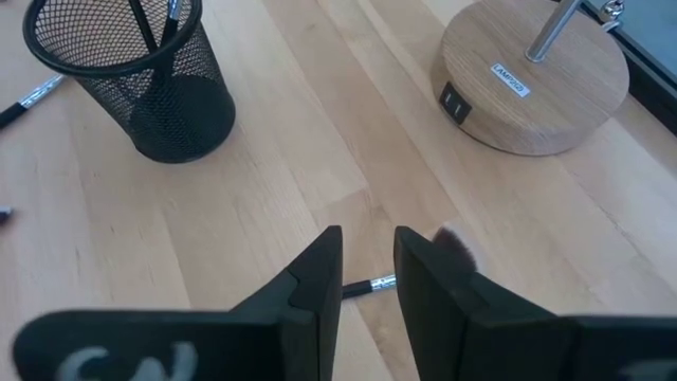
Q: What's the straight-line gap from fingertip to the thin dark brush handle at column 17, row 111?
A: 319mm
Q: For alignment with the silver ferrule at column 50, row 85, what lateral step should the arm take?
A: 250mm to the left
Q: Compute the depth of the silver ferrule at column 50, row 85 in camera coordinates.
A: 282mm
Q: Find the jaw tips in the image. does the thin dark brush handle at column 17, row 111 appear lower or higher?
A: higher
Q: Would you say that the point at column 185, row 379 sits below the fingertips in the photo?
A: yes
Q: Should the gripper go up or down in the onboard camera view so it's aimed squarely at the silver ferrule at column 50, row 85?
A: up
